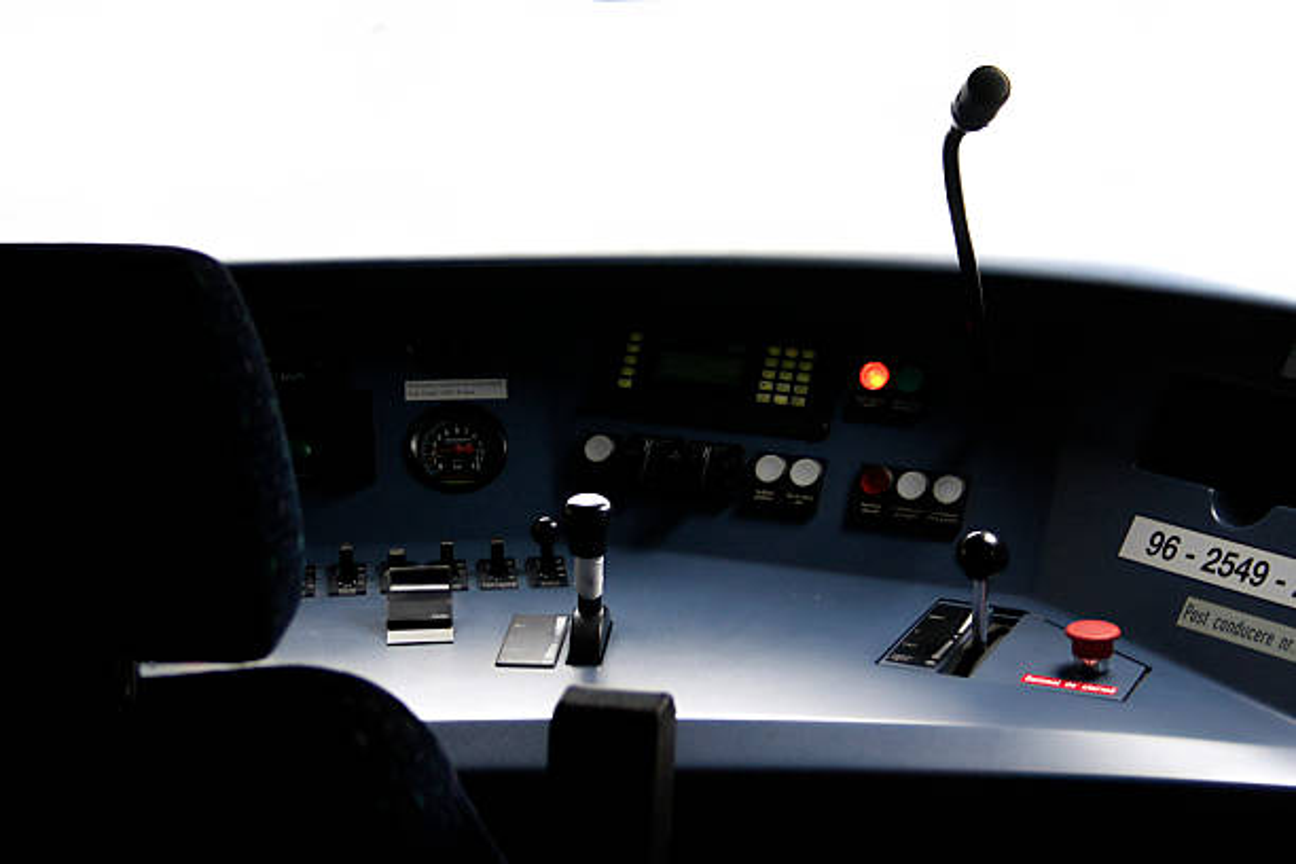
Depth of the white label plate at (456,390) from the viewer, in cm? about 212.7 cm
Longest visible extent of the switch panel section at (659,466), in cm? about 17.6 cm
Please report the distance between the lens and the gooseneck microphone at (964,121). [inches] about 71.5 in
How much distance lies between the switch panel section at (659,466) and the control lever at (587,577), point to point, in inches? about 10.9 in
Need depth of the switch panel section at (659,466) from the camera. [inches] about 82.4 in
